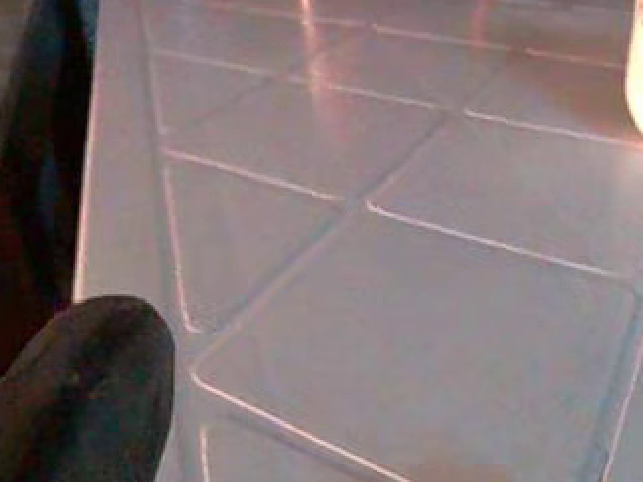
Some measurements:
| z offset the point at (335,222) from the point at (547,420) (inches) | 3.7 |
| nearest pick (the point at (142,434), the point at (144,51)) | point at (142,434) |
| distance to the point at (641,170) minus distance to the point at (109,277) (inches) | 1.9 |
| spatial distance the point at (109,277) to the point at (547,420) (inches) | 5.5 |
| depth at the point at (208,245) (inches) | 10.6 |
